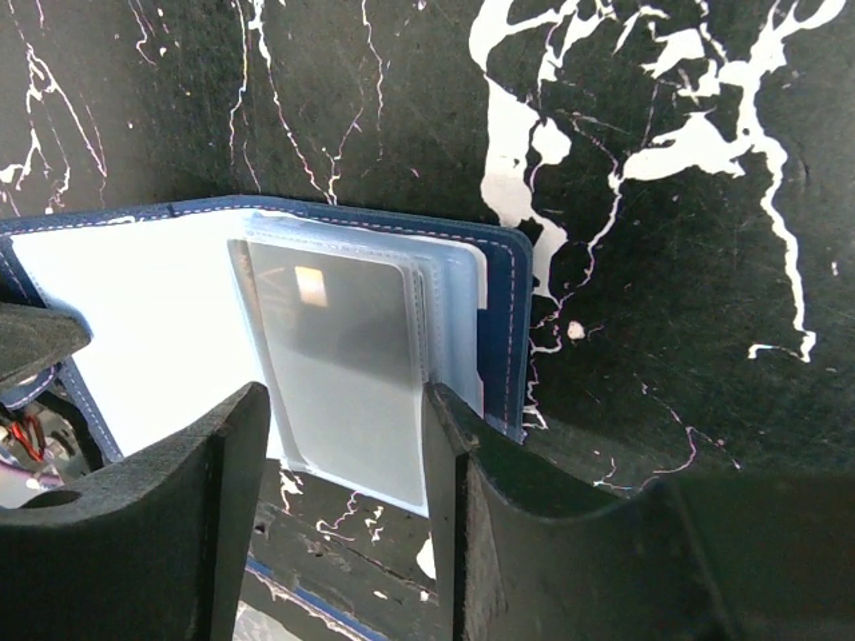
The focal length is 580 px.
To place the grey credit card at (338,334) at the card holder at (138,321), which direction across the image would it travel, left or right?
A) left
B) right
A) left
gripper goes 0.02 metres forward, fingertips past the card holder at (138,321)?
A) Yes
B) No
B) No
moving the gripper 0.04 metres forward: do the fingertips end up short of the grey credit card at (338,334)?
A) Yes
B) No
B) No
